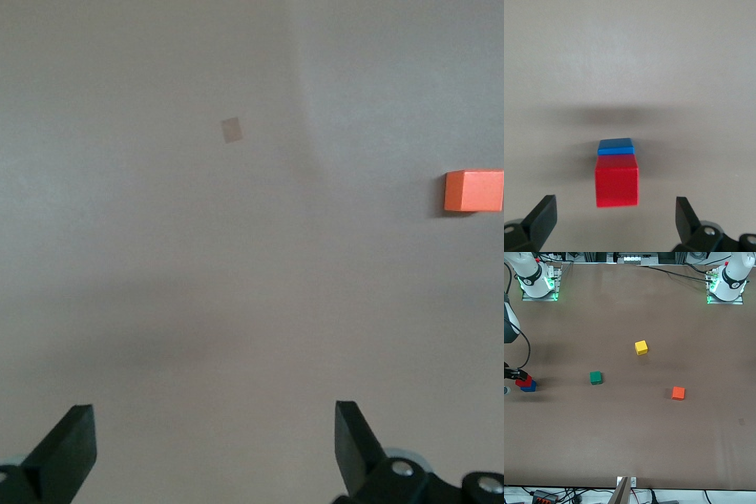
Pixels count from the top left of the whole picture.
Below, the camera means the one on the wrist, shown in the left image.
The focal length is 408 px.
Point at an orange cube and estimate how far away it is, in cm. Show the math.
Position in the image: (474, 191)
Edge pixels: (474, 169), (474, 212)
Size in the image = 212 - 169 = 43 px
Actual size: about 5.1 cm
Distance from the camera = focal length * actual size / size in the image = 408 * 5.1 / 43 = 48.4 cm
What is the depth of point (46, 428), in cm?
61.3
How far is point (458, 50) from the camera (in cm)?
50.2
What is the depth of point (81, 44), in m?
0.526
